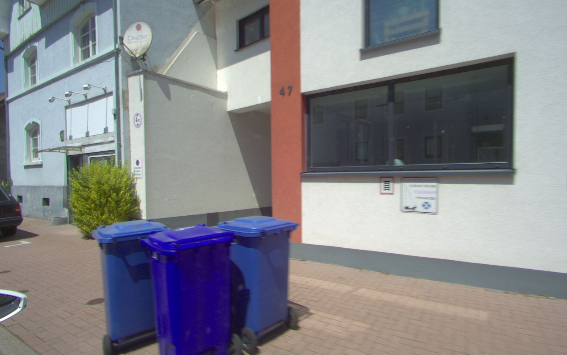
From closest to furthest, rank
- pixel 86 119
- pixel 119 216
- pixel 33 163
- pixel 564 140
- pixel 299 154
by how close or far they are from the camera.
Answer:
pixel 564 140, pixel 299 154, pixel 119 216, pixel 86 119, pixel 33 163

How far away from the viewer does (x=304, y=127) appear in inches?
204

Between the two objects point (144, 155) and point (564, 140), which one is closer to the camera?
point (564, 140)

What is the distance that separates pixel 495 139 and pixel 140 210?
31.9 ft

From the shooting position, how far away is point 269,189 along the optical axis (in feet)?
38.4

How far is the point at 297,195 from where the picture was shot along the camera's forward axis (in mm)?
5180

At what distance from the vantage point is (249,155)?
10814mm

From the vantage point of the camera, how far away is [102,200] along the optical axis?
288 inches

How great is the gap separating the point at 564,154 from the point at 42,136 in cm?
1472

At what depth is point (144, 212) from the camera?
25.9 feet

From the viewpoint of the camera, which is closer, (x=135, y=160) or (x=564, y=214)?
(x=564, y=214)

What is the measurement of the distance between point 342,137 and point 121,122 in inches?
569

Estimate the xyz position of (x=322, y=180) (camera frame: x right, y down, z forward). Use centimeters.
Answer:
(65, -4, 496)

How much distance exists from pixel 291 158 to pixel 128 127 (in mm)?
5359

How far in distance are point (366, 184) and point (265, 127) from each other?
7.55m

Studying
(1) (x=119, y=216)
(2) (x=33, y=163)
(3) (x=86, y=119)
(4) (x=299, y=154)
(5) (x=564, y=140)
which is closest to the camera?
(5) (x=564, y=140)

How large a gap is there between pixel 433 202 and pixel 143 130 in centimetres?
713

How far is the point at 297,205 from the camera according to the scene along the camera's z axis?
17.1ft

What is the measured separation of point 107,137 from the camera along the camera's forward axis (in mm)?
8390

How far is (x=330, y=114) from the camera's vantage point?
6.28 meters

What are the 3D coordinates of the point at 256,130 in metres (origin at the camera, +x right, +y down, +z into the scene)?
(-1.05, -1.92, 11.08)

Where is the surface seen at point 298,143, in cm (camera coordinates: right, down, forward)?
(27, -68, 514)

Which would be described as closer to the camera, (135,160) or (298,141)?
(298,141)
